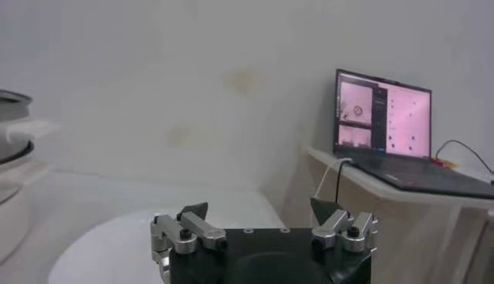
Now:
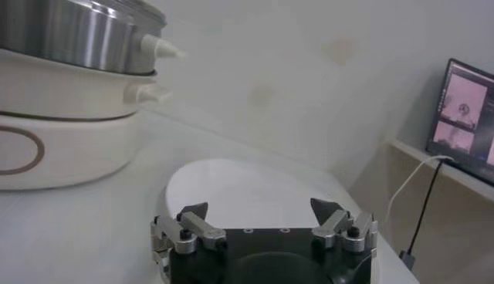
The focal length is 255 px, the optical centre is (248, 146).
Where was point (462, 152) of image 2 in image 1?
[364, 148]
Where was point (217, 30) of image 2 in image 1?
[116, 81]
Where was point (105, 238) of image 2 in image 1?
out of view
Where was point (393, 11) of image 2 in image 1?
[279, 37]
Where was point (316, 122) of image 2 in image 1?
[236, 147]
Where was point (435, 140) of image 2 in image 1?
[340, 142]
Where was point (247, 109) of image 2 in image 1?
[165, 150]
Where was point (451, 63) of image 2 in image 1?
[339, 73]
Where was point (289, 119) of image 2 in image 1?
[208, 150]
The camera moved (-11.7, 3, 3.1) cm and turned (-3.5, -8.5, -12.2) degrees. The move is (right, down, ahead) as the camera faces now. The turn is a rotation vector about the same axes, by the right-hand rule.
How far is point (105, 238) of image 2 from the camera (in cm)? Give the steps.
Same point in image 1: out of view, so can't triangulate
Depth by eye ≈ 25.8 cm
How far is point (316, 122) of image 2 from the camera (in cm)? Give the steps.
Same point in image 1: (236, 147)
Lens distortion: small
Corrected for the turn = (236, 147) rotated by (3.5, 8.5, 12.2) degrees = (275, 133)
Parallax in x = 275 - 316 = -41 px
Pixels from centre = 275 - 248 = 27 px
Depth = (focal length * move right - pixels from centre * move ahead) / parallax = (255 * (-11.7) - 27 * 3.1) / (-41) = (-2983.5 - 83.7) / (-41) = -3067.2 / (-41) = 74.8 cm
